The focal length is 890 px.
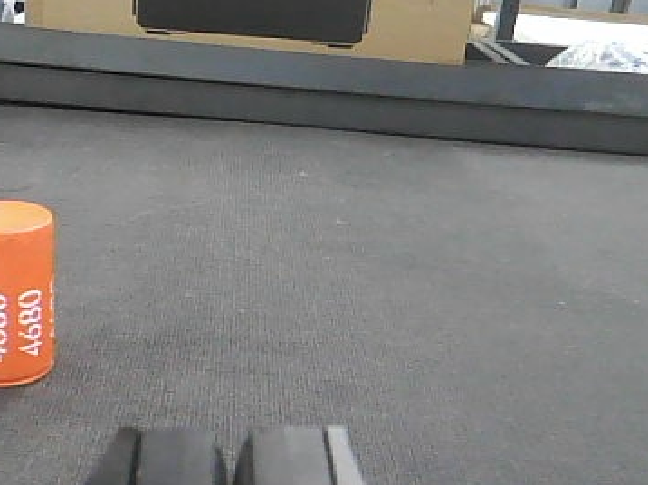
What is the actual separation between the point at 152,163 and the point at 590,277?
36.0 centimetres

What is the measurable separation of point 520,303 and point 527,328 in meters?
0.033

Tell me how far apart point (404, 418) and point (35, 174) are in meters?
0.407

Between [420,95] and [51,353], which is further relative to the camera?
[420,95]

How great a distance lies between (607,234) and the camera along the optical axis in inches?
28.53

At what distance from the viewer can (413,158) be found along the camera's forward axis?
33.90 inches

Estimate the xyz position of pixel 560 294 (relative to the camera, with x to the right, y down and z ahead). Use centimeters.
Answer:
(15.0, 3.3, 60.1)

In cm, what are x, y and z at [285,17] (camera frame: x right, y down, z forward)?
(-3.9, -23.0, 91.2)

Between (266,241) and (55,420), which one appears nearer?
(55,420)

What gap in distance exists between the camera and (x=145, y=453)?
9.9 centimetres

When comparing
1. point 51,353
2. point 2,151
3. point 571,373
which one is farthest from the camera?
point 2,151

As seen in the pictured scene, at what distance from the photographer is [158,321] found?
490 millimetres

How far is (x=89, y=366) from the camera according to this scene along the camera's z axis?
0.432 metres

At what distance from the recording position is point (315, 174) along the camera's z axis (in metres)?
0.783

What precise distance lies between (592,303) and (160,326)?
28.0 centimetres

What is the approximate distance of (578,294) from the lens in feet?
1.983

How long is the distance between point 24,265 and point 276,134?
51.8 cm

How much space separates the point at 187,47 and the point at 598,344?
51.7cm

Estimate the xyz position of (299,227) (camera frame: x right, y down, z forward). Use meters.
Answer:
(-0.018, -0.011, 0.657)

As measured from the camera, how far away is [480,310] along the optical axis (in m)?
0.559

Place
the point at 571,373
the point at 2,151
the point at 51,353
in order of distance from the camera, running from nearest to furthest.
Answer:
the point at 51,353 < the point at 571,373 < the point at 2,151

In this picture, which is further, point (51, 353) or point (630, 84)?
point (630, 84)

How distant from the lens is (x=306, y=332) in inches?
19.76
